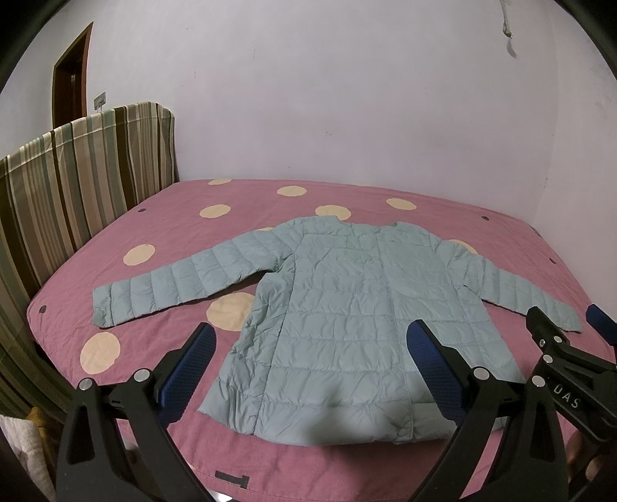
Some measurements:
Quick one: depth of the white wall at column 347, row 97?
Answer: 73.6 centimetres
How far away from the viewer does the spot at column 318, row 149 sit?
Answer: 88.0 centimetres
Measured from the camera, is the spot at column 482, row 119 farther than the spot at column 186, row 168?
Answer: nope
i need the depth for the spot at column 503, row 341
Answer: 30.9 centimetres
Checking: how far is the white wall at column 347, row 97 from the spot at column 450, row 146?
Answer: 44.7 centimetres
